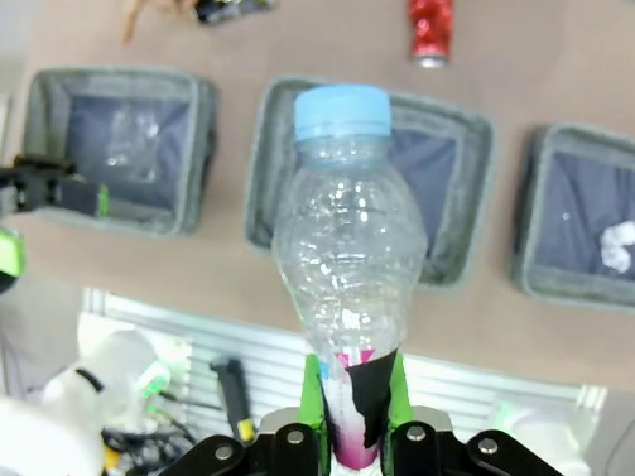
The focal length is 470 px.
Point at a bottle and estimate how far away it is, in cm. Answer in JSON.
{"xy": [349, 245], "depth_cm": 12.9}
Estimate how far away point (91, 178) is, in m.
0.658
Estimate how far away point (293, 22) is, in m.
0.588
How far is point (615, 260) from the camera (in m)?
0.567
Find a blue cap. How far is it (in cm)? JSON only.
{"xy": [337, 110], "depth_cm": 13.3}
